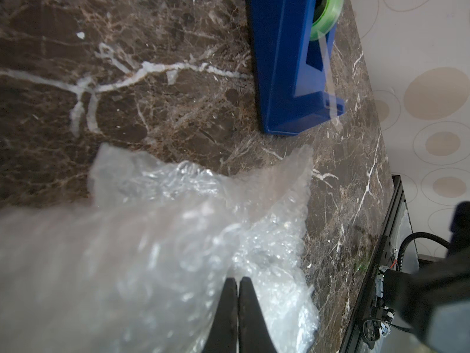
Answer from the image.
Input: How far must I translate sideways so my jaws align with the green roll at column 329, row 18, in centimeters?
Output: 8 centimeters right
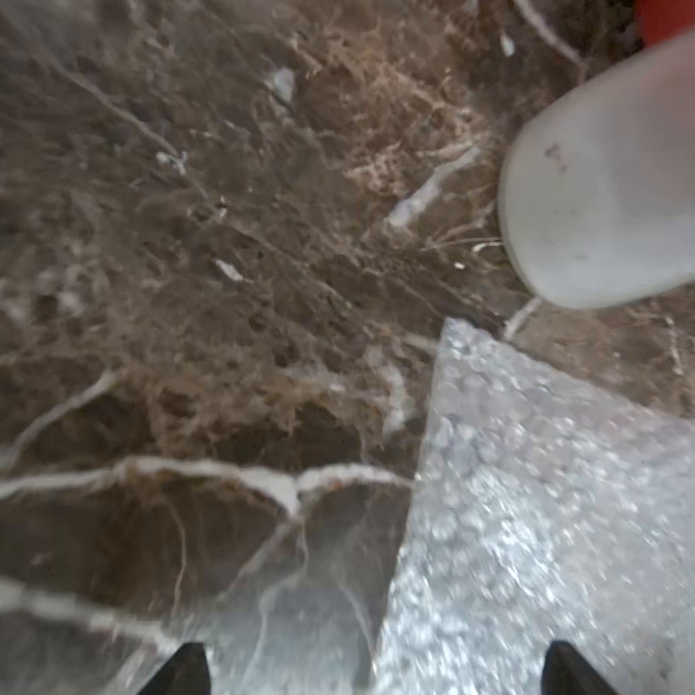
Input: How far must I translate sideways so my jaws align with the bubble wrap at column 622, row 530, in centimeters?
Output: 10 centimeters right
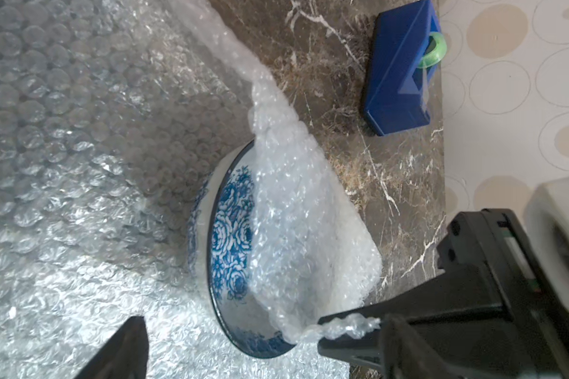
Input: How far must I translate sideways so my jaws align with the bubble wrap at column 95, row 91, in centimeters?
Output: 8 centimeters left
